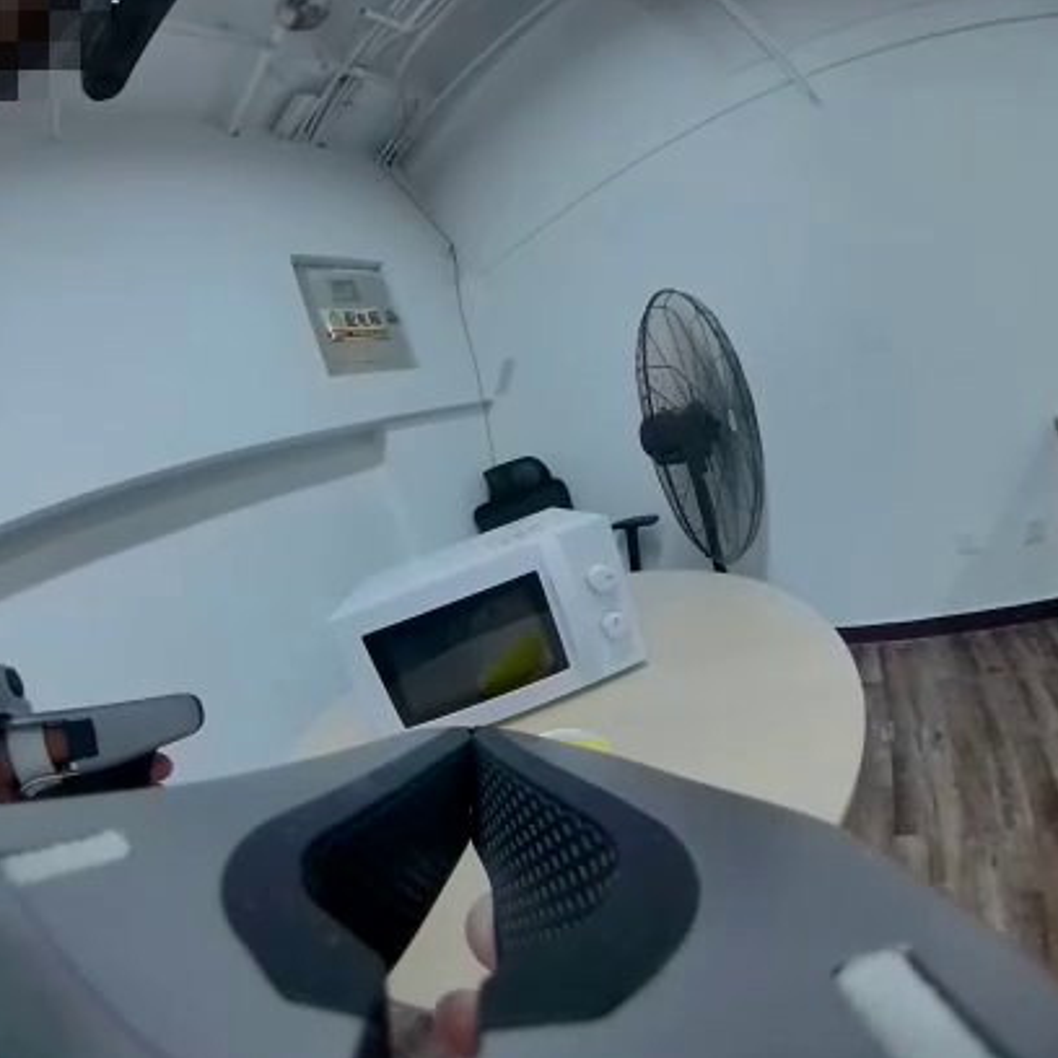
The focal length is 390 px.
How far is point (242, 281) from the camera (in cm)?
113.1
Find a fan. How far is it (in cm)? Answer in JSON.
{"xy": [698, 431], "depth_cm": 98.8}
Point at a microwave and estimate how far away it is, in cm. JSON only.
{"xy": [509, 621], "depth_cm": 55.7}
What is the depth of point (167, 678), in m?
0.97
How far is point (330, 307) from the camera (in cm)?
140.6
